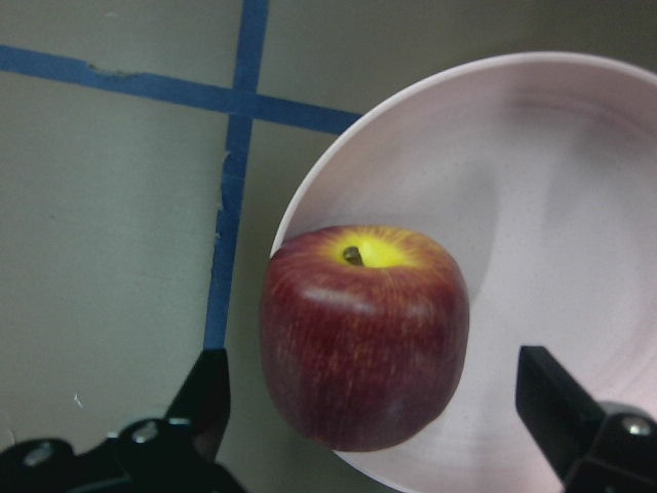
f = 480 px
Work out how far the spot at pixel column 595, row 81 is from the camera's viewpoint. Measure in cm. Format: JSON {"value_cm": 16.4}
distance from the spot at pixel column 595, row 81 to the spot at pixel column 132, row 36 in cm? Format: JSON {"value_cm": 16.9}
Need depth of the spot at pixel column 402, row 136 from the camera. Measure in cm. Format: JSON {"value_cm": 18.0}
Tell me the distance from the viewpoint to the spot at pixel column 434, row 135. Measure in cm. Format: JSON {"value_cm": 18.4}
Estimate how far the spot at pixel column 434, row 135 lies from the spot at pixel column 505, row 259 in the physical scene. Measure in cm. Format: JSON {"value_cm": 6.3}
The spot at pixel column 457, row 383 — depth in cm? Format: JSON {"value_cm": 15.5}
What distance separates the spot at pixel column 505, row 259 from the camera in cm? Format: JSON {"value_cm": 20.5}
Give me the range from the camera to the spot at pixel column 132, row 36. Measure in cm. Format: JSON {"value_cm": 18.3}
